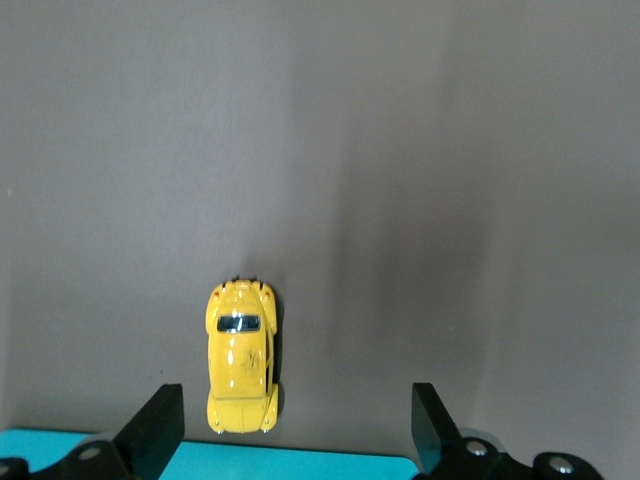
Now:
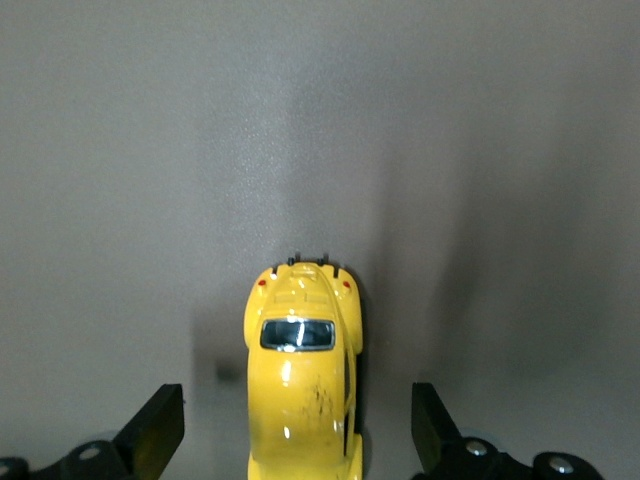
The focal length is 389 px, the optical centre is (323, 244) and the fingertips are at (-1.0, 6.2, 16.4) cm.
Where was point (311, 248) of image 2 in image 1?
[246, 272]
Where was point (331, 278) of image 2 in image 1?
[258, 290]
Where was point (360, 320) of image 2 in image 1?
[275, 314]
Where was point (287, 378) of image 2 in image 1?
[232, 348]
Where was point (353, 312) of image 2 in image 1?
[271, 310]
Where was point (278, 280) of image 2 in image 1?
[226, 292]
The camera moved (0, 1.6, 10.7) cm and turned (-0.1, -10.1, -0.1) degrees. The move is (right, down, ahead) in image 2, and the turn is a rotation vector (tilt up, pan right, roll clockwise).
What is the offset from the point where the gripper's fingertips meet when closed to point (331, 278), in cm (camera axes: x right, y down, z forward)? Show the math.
Same point in image 1: (258, 290)
Lens distortion: small, but the point shifts too little to triangulate reliably
Depth by eye ≈ 14.7 cm
Right of the camera = (x − centre x) × depth / focal length = (331 − 323) × 14.7 / 389 = 0.3 cm
Down from the camera = (y − centre y) × depth / focal length = (278 − 244) × 14.7 / 389 = 1.3 cm
From the fingertips = (right, down, depth) − fingertips = (0.3, 1.3, 14.7) − (-1.0, 6.2, 16.4) = (1.3, -4.9, -1.7) cm
If I closed now, would that point be between the fingertips? no
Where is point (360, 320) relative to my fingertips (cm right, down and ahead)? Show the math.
Same point in image 1: (275, 314)
Lens distortion: small
Without the rotation = (275, 314) rotated by (0.1, 10.1, 0.1) degrees = (344, 313)
Disparity in x = 344 − 360 = -16 px
Pixels from centre = 344 − 323 = 21 px
Depth = (focal length × move right − pixels from centre × move ahead) / disparity = (389 × 0 − 21 × 10.7) / (-16) = (0 − 224.7) / (-16) = -224.7 / (-16) = 14.0 cm
Right of the camera = (x − centre x) × depth / focal length = (360 − 323) × 14.0 / 389 = 1.3 cm
Down from the camera = (y − centre y) × depth / focal length = (320 − 244) × 14.0 / 389 = 2.7 cm
From the fingertips = (right, down, depth) − fingertips = (1.3, 2.7, 14.0) − (-1.0, 6.2, 16.4) = (2.3, -3.5, -2.4) cm
If I closed now, would that point be between the fingertips? no
